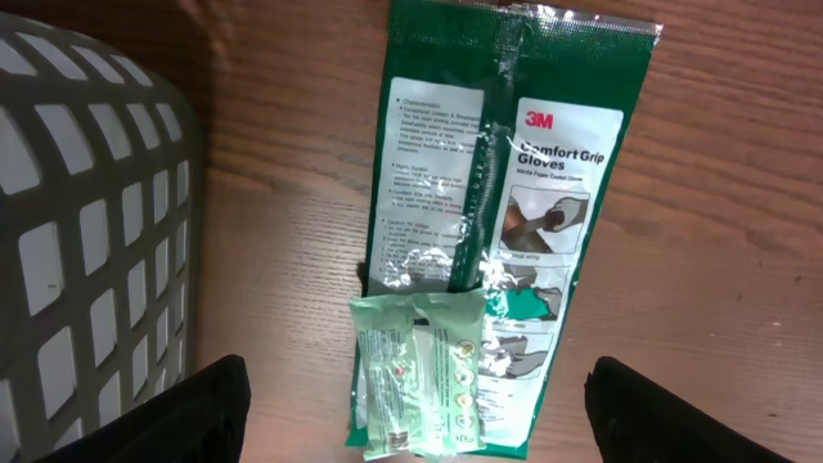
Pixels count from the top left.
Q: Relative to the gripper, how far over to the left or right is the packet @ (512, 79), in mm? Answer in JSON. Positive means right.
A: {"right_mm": 53}
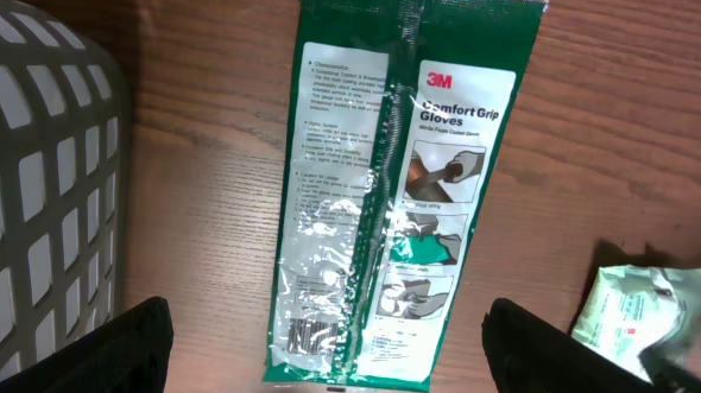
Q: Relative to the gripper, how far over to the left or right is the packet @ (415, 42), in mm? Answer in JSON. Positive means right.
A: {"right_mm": 54}
